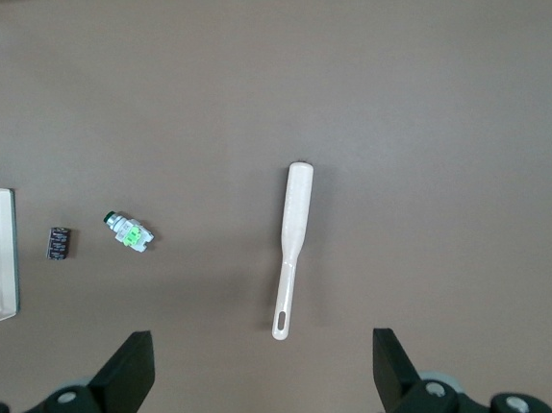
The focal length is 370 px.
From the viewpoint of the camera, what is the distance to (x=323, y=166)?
0.630 meters

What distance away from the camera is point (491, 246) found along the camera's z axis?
2.036 feet

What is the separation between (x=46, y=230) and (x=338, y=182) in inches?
20.37

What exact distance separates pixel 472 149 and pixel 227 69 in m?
0.436

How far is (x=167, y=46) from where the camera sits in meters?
0.633

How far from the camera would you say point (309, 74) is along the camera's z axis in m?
0.622

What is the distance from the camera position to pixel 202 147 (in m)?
0.639

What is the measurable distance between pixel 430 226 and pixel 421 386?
1.850 ft

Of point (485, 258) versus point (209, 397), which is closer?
point (485, 258)

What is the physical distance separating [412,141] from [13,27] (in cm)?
71.0

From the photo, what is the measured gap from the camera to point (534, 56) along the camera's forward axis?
0.599m

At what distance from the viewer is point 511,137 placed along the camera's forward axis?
0.609 meters

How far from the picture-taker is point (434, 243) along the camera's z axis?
0.626m

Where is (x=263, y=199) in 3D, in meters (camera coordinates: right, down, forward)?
(-0.020, -0.012, 0.639)

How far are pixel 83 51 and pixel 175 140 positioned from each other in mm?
222

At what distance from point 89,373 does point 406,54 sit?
0.782 m

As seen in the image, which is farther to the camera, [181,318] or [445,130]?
[181,318]

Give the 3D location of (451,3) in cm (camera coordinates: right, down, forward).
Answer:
(29.3, -34.0, 60.2)

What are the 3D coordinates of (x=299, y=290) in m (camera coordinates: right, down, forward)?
(0.041, 0.145, 0.643)

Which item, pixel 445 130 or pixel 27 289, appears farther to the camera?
pixel 27 289

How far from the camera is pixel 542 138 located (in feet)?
1.988
